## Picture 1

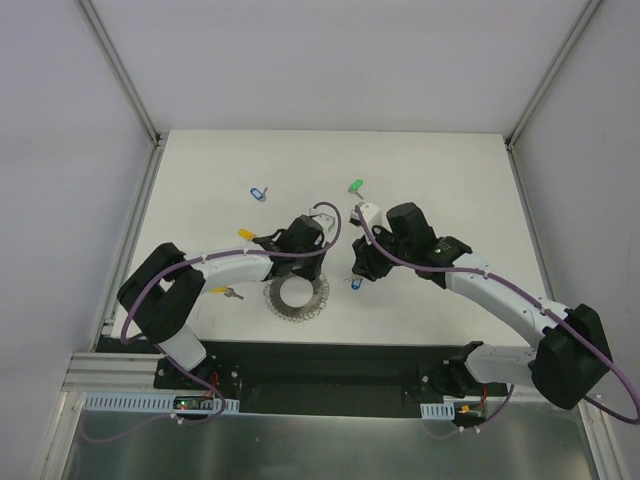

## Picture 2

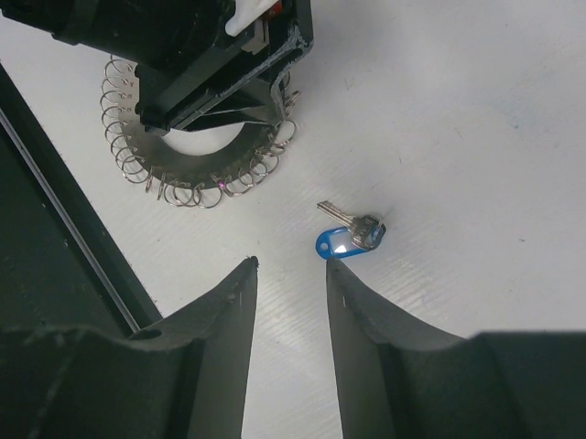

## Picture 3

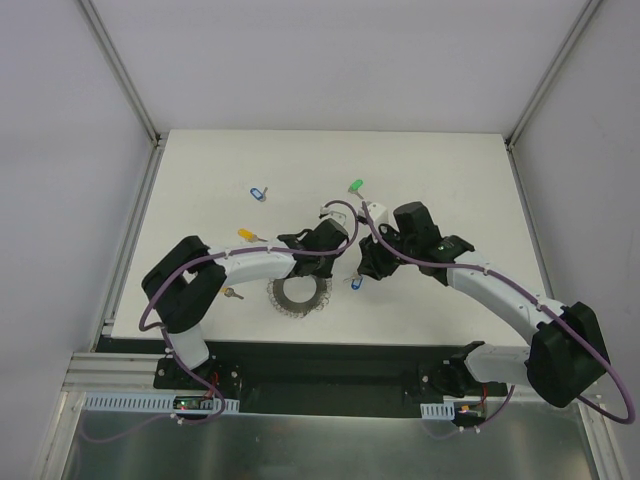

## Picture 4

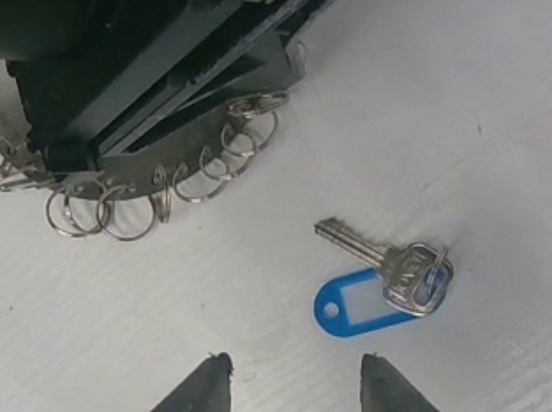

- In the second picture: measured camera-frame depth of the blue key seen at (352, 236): 26cm
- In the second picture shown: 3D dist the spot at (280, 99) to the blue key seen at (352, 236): 11cm
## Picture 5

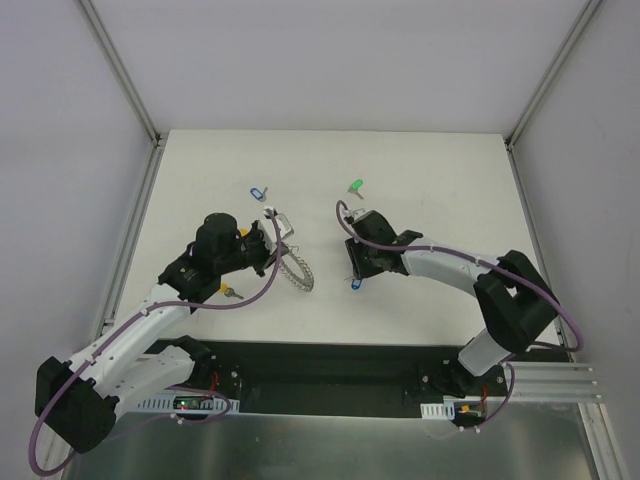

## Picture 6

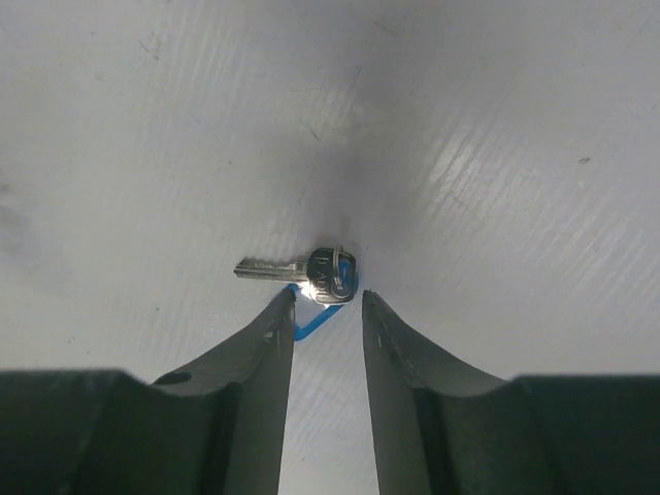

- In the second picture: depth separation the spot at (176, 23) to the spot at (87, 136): 17cm
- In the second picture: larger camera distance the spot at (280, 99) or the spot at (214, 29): the spot at (280, 99)
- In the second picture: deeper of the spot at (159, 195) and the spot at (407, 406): the spot at (159, 195)
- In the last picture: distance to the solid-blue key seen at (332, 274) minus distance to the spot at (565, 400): 14cm
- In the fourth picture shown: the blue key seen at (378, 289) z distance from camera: 25cm
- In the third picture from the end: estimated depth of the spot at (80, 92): 15cm
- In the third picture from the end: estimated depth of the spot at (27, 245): 29cm
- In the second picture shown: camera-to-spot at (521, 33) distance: 24cm
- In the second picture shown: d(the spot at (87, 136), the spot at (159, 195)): 9cm
